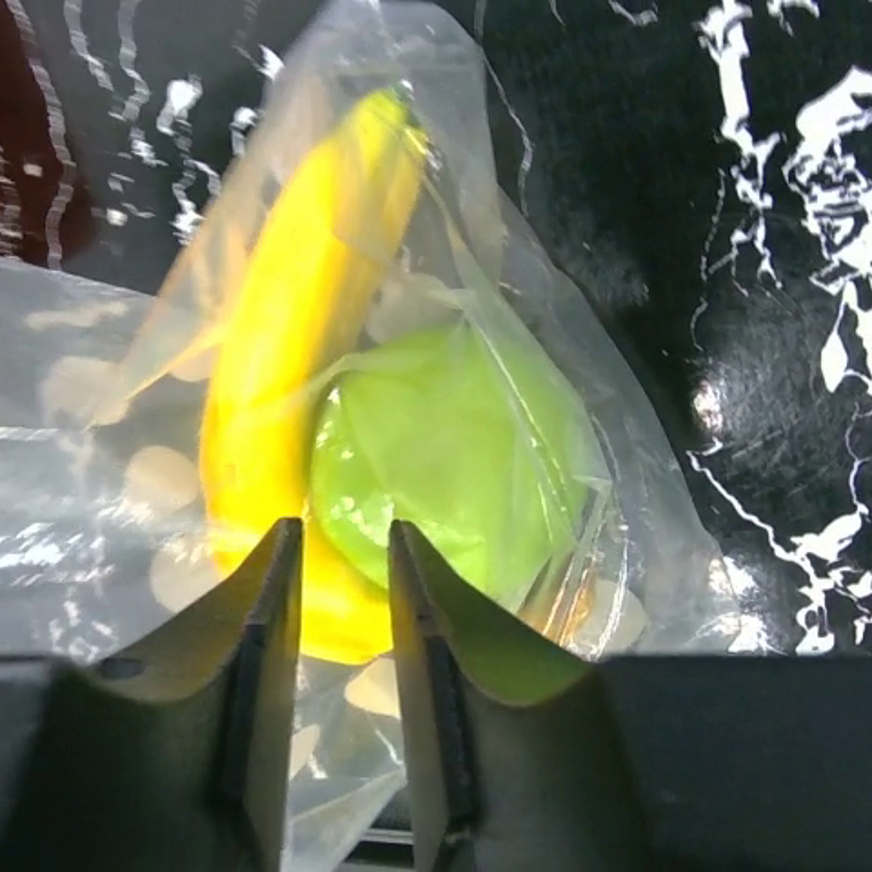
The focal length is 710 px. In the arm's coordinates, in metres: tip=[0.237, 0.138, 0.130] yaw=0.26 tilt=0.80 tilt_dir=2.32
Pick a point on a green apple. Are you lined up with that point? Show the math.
Green apple: pixel (464, 455)
Going straight down, the gripper lands at: (432, 480)
Gap right in the image: about 0.007 m
Gap up in the image: about 0.006 m
Image right, in the arm's axes = (cos(yaw), sin(yaw)) = (cos(0.26), sin(0.26)) = (0.966, 0.257)
Image up, in the arm's axes = (-sin(yaw), cos(yaw)) = (-0.257, 0.966)
Move = gap right * image right + gap up * image up = 0.007 * (0.966, 0.257) + 0.006 * (-0.257, 0.966) = (0.005, 0.008) m
Target = tip + move = (0.237, 0.138) + (0.005, 0.008) = (0.242, 0.146) m
Distance to move = sqrt(0.005^2 + 0.008^2) = 0.009 m
Lined up (within 0.02 m)? 0.009 < 0.02, so yes
